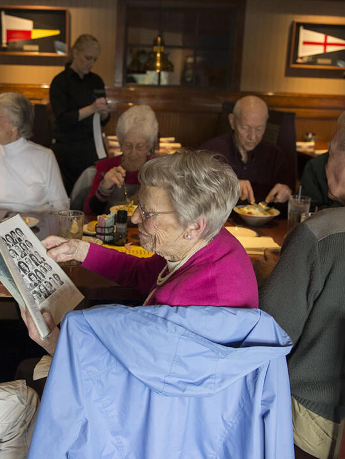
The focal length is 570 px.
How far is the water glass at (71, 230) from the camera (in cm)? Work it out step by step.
Edges: (71, 209), (71, 266)
True size ≈ 23.3 cm
Size in pixels = 266 - 209 = 57 px
Distance from the camera = focal length · true size / size in pixels = 570 · 23.3 / 57 = 233.0 cm
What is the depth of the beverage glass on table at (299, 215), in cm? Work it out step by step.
Edges: (293, 195), (291, 231)
True size ≈ 16.1 cm
Size in pixels = √((293 - 291)² + (231 - 195)²) = 36 px
Distance from the camera = focal length · true size / size in pixels = 570 · 16.1 / 36 = 254.9 cm
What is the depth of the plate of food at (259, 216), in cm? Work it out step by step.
Edges: (237, 215), (280, 211)
True size ≈ 20.8 cm
Size in pixels = √((280 - 237)² + (215 - 211)²) = 43 px
Distance from the camera = focal length · true size / size in pixels = 570 · 20.8 / 43 = 275.7 cm
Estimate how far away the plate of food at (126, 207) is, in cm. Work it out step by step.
Edges: (110, 207), (133, 212)
True size ≈ 11.3 cm
Size in pixels = √((133 - 110)² + (212 - 207)²) = 24 px
Distance from the camera = focal length · true size / size in pixels = 570 · 11.3 / 24 = 268.4 cm
